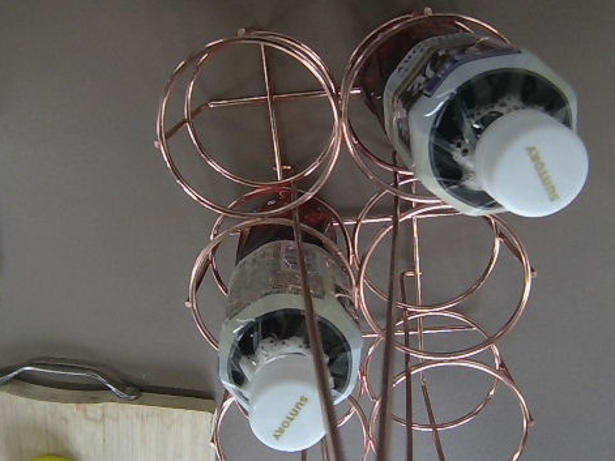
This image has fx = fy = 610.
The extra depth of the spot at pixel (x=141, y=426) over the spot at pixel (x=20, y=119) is 7 cm.
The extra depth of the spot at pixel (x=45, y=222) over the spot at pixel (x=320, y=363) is 19 cm.
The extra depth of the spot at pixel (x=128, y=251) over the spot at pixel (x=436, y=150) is 20 cm.
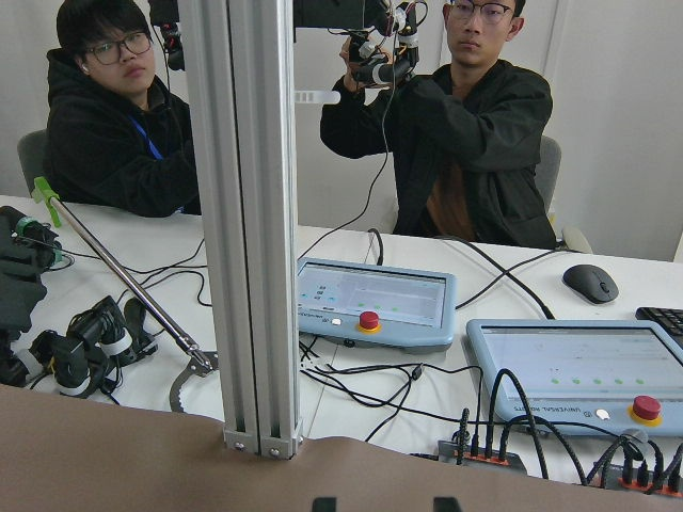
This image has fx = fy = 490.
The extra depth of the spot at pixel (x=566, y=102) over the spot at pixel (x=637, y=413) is 151 cm.
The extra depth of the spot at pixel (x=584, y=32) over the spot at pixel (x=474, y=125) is 79 cm.
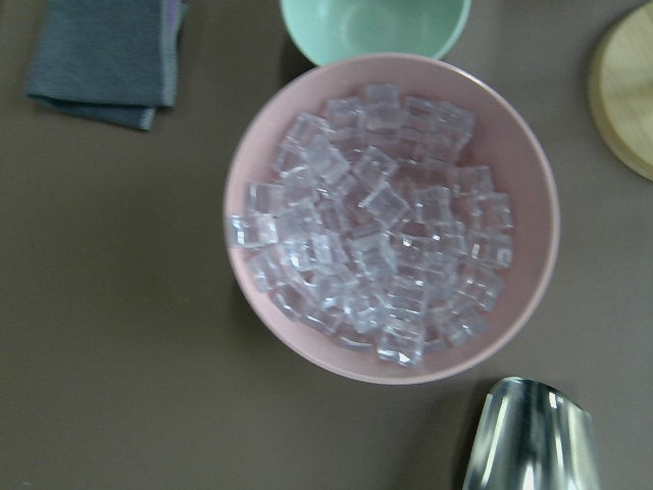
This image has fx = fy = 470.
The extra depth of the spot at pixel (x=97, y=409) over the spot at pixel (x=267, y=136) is 8 cm.
